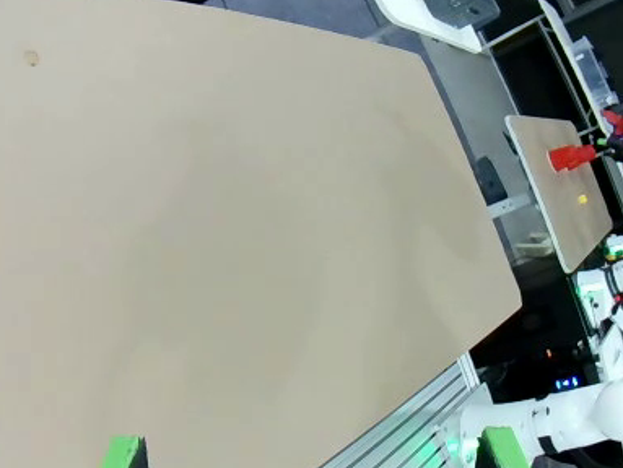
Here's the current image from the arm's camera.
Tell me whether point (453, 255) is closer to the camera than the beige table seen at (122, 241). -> no
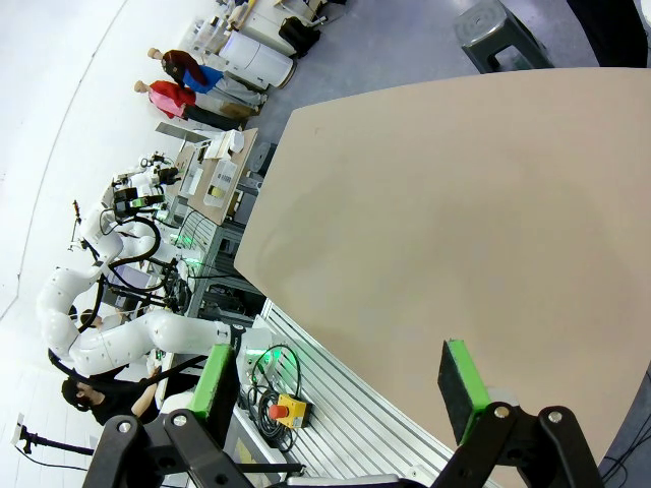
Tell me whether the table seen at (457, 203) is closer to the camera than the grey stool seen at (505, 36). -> yes
